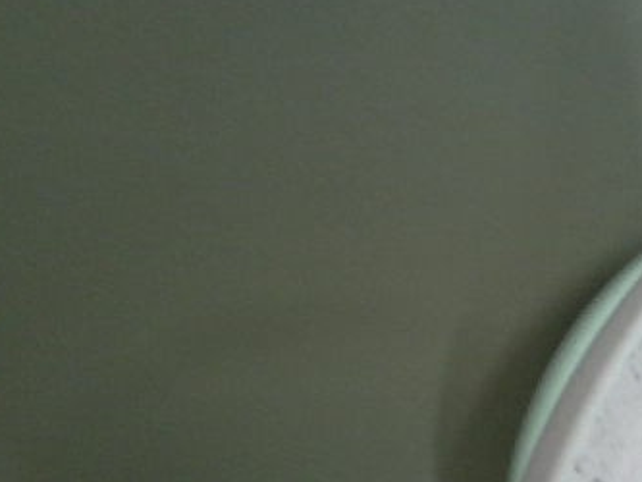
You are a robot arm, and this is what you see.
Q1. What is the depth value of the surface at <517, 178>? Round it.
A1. Its depth is about 28 centimeters.

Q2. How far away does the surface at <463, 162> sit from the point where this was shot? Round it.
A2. I'd say 27 centimeters.

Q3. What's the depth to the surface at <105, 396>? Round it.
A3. Roughly 24 centimeters.

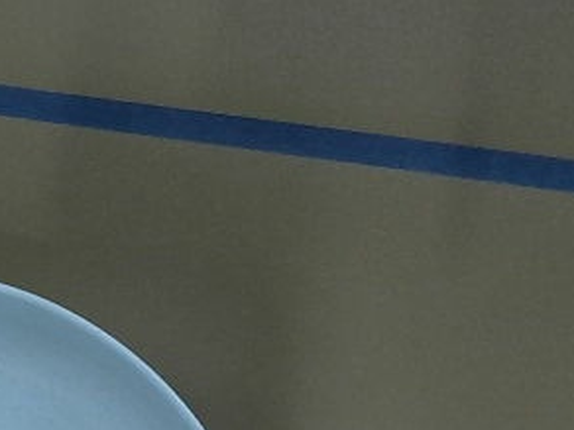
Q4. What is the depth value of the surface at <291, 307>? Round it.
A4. Its depth is about 29 centimeters.

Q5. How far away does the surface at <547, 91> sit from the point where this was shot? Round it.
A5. I'd say 30 centimeters.

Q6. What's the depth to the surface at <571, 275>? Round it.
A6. Roughly 29 centimeters.

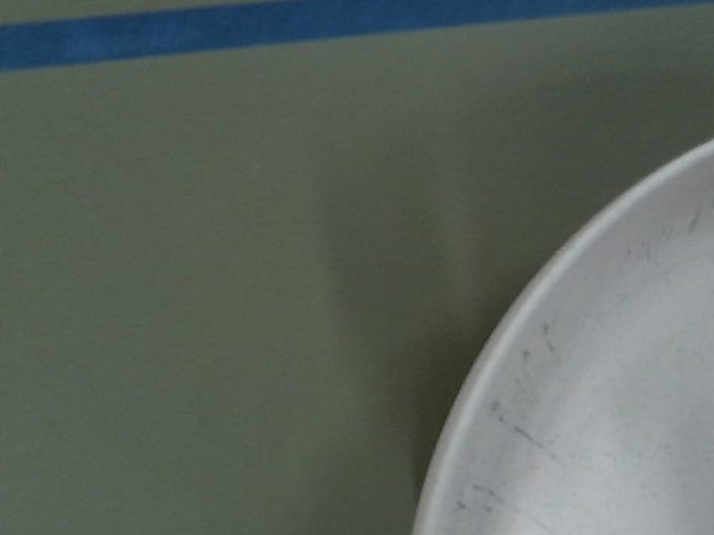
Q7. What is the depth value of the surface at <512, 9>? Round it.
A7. Its depth is about 20 centimeters.

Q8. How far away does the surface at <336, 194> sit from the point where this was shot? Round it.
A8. I'd say 19 centimeters.

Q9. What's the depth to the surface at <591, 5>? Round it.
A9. Roughly 20 centimeters.

